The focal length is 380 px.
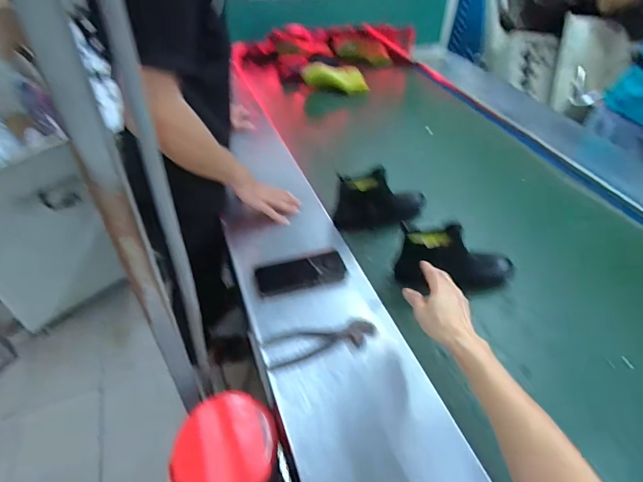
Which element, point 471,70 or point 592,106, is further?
point 471,70

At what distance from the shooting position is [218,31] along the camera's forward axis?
65.2cm

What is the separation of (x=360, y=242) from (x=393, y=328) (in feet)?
0.781

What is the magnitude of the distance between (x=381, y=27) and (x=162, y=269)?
1614mm

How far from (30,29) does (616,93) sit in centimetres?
173.7

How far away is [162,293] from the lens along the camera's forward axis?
1.538ft

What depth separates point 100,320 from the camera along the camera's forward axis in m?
1.443

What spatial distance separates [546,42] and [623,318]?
1353mm

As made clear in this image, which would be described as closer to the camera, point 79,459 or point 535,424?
point 535,424

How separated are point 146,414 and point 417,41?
1769 mm

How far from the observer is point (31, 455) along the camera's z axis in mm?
1209

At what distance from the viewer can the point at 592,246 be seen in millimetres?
926

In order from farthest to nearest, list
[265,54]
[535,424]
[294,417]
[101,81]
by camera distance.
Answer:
[265,54] > [294,417] > [535,424] > [101,81]

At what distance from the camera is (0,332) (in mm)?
1355

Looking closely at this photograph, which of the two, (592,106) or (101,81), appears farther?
(592,106)

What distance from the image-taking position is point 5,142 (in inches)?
35.97

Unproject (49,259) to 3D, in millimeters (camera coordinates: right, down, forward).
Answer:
(-952, 66, 1317)

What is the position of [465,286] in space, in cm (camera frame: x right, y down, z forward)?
(26.7, 8.5, 69.9)

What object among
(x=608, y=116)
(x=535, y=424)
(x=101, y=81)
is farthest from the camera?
(x=608, y=116)

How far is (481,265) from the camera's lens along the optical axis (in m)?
0.703

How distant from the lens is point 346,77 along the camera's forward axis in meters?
1.348

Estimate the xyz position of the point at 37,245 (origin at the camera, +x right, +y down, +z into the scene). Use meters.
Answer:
(-0.954, 0.014, 1.263)

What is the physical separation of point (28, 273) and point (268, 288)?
108.1 cm
